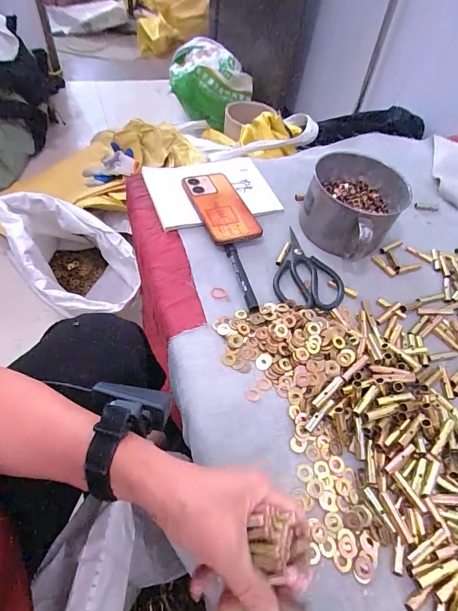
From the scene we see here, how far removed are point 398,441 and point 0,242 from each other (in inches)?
40.49

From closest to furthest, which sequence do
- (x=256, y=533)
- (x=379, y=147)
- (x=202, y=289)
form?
(x=256, y=533) < (x=202, y=289) < (x=379, y=147)

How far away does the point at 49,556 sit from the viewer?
36.4cm

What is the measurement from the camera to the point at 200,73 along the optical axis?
1.111m

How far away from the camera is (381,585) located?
0.997 feet

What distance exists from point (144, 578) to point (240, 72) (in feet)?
4.363

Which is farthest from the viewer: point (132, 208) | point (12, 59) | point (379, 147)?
point (12, 59)

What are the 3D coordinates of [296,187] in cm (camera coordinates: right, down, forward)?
(12.4, -21.6, 63.8)

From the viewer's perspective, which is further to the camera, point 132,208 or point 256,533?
point 132,208

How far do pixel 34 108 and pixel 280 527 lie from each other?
1.232 meters

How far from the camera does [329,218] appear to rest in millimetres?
506

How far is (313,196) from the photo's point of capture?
1.676 ft

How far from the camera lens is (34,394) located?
293 mm

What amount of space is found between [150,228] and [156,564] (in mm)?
448

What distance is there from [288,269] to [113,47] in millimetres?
1386

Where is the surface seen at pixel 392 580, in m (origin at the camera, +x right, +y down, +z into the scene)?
(0.145, 0.243, 0.306)

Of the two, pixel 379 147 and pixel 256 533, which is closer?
pixel 256 533

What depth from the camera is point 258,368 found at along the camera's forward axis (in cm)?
40.9

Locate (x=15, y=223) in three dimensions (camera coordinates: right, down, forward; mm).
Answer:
(-405, -155, 658)

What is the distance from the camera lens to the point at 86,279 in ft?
3.098

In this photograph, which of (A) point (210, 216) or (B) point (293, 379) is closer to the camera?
(B) point (293, 379)

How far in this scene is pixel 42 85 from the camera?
104.1 centimetres

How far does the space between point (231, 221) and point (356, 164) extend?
0.713 ft
